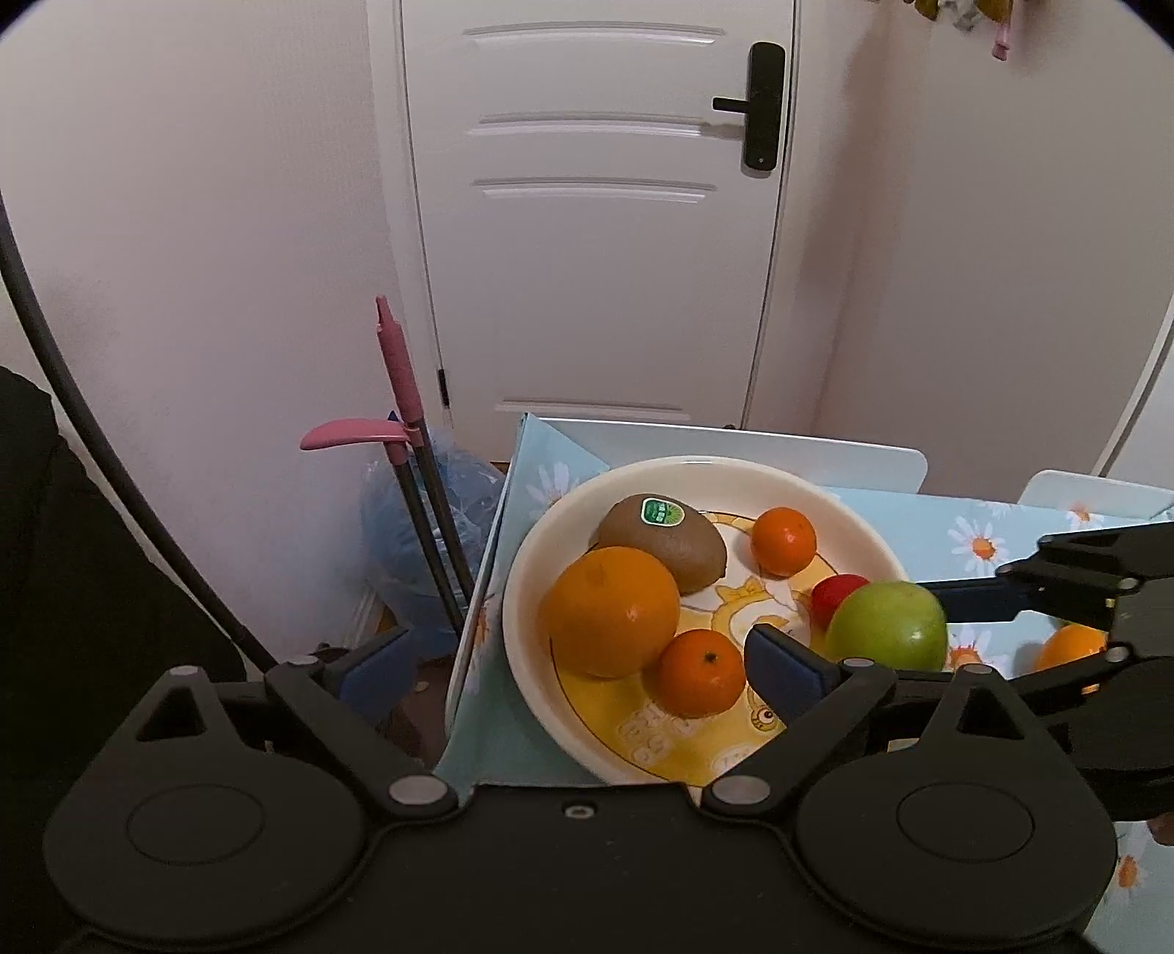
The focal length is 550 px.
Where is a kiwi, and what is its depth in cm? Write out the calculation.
Pixel: (658, 525)
Edges: (611, 508), (724, 572)
Apparent span = sqrt((724 - 611)^2 + (572 - 508)^2) = 130 px
Actual span: about 6.5 cm
Depth = focal length * actual span / apparent span = 550 * 6.5 / 130 = 27.5 cm
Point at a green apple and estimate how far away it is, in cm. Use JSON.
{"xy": [894, 624], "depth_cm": 17.6}
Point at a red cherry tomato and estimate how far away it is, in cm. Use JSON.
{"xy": [829, 591], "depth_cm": 25.2}
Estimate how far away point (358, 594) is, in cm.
108.5
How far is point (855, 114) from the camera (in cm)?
77.8
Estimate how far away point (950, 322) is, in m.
0.666
